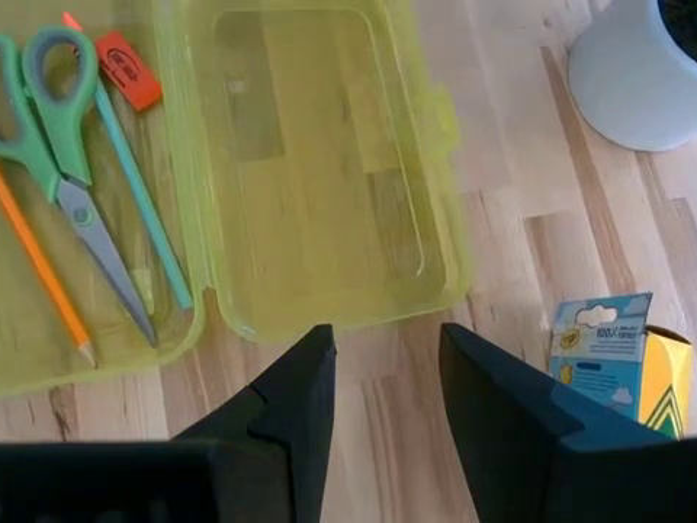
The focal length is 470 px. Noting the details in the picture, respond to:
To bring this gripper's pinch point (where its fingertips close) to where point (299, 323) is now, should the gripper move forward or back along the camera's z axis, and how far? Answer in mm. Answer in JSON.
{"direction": "forward", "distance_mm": 155}

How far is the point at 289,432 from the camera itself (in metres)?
0.061

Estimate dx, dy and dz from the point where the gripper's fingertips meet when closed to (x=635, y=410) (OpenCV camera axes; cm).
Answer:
(11.2, 4.4, 9.1)

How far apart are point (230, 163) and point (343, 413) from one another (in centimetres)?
15.6

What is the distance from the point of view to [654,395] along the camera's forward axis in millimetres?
200

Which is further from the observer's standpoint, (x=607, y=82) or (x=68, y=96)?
(x=607, y=82)

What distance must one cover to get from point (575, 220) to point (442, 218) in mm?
86

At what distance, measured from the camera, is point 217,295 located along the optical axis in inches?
10.23

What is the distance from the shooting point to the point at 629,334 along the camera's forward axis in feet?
0.705

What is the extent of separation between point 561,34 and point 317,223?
212mm

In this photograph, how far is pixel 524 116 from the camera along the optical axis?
305 millimetres

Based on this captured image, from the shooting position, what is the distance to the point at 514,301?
28.2cm

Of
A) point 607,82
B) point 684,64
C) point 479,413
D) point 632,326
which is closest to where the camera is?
point 479,413

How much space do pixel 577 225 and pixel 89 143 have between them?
0.968ft

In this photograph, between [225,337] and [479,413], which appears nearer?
[479,413]

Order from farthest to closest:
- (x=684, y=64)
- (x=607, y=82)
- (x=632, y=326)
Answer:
(x=607, y=82), (x=684, y=64), (x=632, y=326)

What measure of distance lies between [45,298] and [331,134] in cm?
18.4

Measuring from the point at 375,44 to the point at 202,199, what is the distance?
0.484 ft

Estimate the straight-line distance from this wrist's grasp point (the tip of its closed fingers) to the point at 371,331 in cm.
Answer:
16.1

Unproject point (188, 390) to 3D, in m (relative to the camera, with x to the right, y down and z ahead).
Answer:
(-0.086, 0.069, 0.252)

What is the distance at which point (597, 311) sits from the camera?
24.2cm

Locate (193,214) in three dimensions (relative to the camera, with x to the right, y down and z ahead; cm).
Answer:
(-8.8, -2.7, 26.8)

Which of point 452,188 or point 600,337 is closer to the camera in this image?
point 600,337

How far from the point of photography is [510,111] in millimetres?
305

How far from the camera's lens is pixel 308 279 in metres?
0.270

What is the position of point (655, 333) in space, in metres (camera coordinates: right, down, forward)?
(0.134, 0.032, 0.207)

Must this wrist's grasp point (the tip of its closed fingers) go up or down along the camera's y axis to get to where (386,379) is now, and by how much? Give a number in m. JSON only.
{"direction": "down", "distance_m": 0.047}
